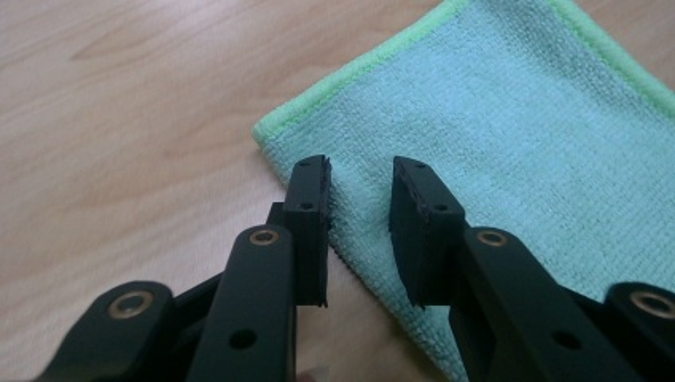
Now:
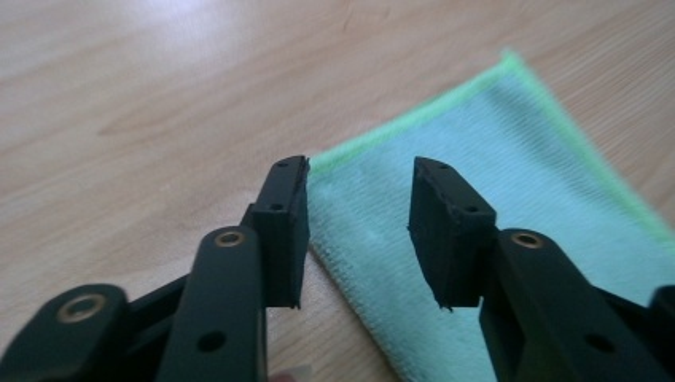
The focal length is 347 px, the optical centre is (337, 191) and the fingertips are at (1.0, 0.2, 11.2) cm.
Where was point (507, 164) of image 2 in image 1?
[515, 81]
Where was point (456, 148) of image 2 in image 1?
[452, 70]
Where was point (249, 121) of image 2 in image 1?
[237, 39]
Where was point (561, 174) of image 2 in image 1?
[582, 82]
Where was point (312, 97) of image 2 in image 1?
[309, 11]
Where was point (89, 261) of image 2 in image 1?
[69, 192]
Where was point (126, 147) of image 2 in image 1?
[103, 71]
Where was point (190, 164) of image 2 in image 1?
[173, 87]
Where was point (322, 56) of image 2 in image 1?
out of view
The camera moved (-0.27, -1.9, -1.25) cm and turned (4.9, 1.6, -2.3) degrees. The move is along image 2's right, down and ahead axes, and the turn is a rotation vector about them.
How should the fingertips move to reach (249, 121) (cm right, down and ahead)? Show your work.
In image 1: (237, 39)
Lens distortion: small
Without the rotation = (237, 39) rotated by (-4.9, -1.6, 2.3) degrees = (235, 68)
Disparity in y = 68 − 121 = -53 px
Pixels from centre = 68 − 191 = -123 px
Depth = (focal length × move down − pixels from centre × move ahead) ÷ disparity = (347 × (-1.9) − (-123) × (-1.25)) ÷ (-53) = (-659.3 − 153.75) ÷ (-53) = -813.05 ÷ (-53) = 15.3 cm
Right of the camera = (x − centre x) × depth ÷ focal length = (249 − 337) × 15.3 ÷ 347 = -3.9 cm
Down from the camera = (y − centre y) × depth ÷ focal length = (121 − 191) × 15.3 ÷ 347 = -3.1 cm
Offset = (right, down, depth) − fingertips = (-3.9, -3.1, 15.3) − (1.0, 0.2, 11.2) = (-4.9, -3.3, 4.1) cm
Would closing now pinch that exact spot? no
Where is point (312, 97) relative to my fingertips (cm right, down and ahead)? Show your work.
In image 1: (309, 11)
Lens distortion: small
Without the rotation = (309, 11) rotated by (-4.9, -1.6, 2.3) degrees = (307, 46)
Disparity in y = 46 − 97 = -51 px
Pixels from centre = 46 − 191 = -145 px
Depth = (focal length × move down − pixels from centre × move ahead) ÷ disparity = (347 × (-1.9) − (-145) × (-1.25)) ÷ (-51) = (-659.3 − 181.25) ÷ (-51) = -840.55 ÷ (-51) = 16.5 cm
Right of the camera = (x − centre x) × depth ÷ focal length = (312 − 337) × 16.5 ÷ 347 = -1.2 cm
Down from the camera = (y − centre y) × depth ÷ focal length = (97 − 191) × 16.5 ÷ 347 = -4.5 cm
Offset = (right, down, depth) − fingertips = (-1.2, -4.5, 16.5) − (1.0, 0.2, 11.2) = (-2.2, -4.7, 5.3) cm
Would closing now pinch that exact spot? no
